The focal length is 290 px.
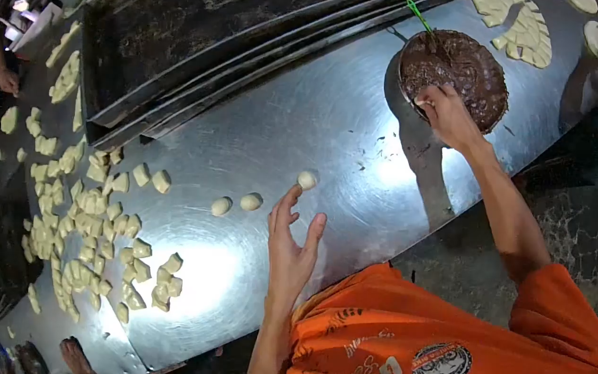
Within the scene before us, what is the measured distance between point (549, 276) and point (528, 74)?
1.842ft

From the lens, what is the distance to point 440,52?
0.511 meters

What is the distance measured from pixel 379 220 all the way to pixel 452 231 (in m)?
0.902

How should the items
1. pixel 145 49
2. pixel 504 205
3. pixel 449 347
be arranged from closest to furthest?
pixel 449 347 < pixel 504 205 < pixel 145 49

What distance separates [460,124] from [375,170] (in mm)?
191

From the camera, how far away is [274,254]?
1.302ft

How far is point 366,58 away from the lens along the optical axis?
1.867ft

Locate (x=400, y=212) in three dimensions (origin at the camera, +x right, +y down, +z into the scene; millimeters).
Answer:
(195, 50, 539)

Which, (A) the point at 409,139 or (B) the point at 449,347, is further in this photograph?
(A) the point at 409,139

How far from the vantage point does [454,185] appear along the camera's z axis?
0.530m

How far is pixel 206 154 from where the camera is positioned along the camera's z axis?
1.924 ft

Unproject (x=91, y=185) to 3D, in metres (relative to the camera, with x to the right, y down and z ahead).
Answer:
(-0.527, -0.005, 0.602)

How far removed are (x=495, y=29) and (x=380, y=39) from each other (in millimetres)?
325

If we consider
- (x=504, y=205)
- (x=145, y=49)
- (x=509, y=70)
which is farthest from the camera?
(x=509, y=70)

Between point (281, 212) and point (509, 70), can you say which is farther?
point (509, 70)

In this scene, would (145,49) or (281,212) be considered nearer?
(281,212)

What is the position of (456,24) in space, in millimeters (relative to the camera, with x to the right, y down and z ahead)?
(366, -397, 549)

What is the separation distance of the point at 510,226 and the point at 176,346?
713mm

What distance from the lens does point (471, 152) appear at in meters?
0.392

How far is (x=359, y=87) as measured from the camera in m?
0.567

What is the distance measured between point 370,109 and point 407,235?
0.854 ft

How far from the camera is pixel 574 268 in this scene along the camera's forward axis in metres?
1.182

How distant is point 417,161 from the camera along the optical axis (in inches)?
21.23
